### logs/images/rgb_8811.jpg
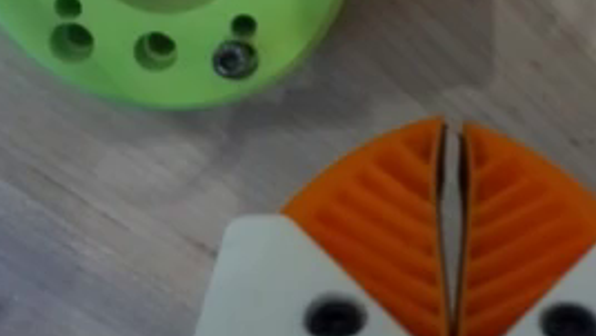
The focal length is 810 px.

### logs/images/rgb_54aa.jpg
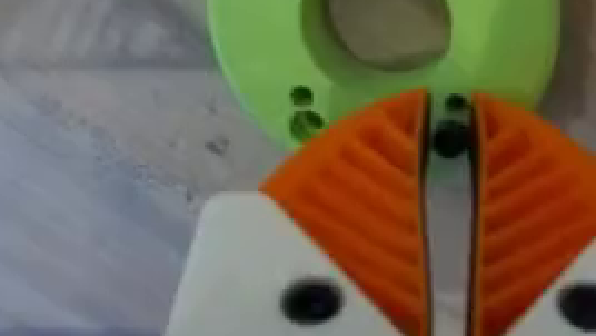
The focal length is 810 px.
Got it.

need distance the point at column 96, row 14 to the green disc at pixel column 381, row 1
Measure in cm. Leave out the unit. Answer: 8.6
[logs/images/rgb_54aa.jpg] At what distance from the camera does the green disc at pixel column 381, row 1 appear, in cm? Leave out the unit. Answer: 21.4
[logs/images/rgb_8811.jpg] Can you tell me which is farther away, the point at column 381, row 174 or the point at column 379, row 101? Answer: point at column 379, row 101
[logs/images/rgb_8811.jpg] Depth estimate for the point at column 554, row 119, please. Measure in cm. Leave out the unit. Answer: 22.9
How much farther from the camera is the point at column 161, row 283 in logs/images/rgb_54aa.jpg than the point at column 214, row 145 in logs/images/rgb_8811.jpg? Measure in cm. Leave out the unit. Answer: 4.4
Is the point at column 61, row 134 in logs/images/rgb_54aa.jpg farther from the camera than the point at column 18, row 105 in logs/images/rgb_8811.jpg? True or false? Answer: True
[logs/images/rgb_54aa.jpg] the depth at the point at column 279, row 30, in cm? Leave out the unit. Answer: 20.0
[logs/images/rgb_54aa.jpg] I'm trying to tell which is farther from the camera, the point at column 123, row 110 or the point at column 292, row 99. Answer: point at column 123, row 110
